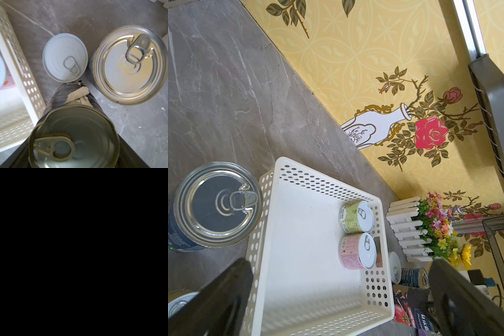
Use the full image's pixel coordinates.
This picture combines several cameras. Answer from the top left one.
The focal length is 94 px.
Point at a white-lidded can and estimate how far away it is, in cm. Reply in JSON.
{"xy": [64, 57], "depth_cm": 15.6}
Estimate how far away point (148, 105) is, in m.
0.22
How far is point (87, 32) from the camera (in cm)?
20.6
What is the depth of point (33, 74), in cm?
21.8
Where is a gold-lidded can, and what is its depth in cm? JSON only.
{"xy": [130, 63], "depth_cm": 10.7}
